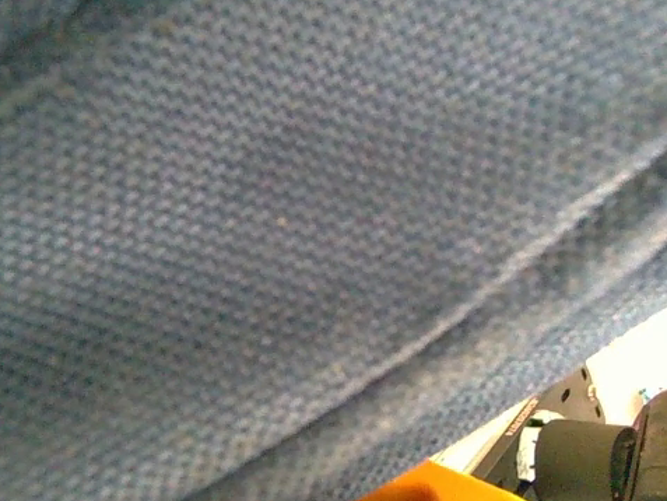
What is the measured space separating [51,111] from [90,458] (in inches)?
1.40

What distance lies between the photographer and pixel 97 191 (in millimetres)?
53

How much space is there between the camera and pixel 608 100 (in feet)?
0.20

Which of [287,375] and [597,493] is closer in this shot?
[287,375]

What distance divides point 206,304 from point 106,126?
0.02m

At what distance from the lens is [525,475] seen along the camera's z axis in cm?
36.2

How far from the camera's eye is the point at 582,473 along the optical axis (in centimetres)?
32.8

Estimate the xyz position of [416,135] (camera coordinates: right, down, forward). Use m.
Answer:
(0.009, -0.012, 0.060)

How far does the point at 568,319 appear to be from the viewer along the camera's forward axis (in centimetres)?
6.5

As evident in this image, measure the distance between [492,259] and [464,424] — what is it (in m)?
0.02

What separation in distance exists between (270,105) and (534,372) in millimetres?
43

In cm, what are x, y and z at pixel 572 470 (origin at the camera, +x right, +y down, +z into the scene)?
(14.2, 13.1, 33.5)

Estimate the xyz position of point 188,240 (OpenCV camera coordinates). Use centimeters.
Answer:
(-1.5, -0.1, 5.5)

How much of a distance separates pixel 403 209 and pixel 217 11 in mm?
28

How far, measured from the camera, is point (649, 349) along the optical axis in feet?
1.84

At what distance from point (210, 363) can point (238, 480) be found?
0.045ft

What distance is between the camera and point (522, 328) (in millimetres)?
63

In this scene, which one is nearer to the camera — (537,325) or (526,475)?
(537,325)

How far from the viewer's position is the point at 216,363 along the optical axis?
2.25 inches

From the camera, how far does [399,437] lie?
0.204 feet

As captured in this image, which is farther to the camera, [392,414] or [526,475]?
[526,475]
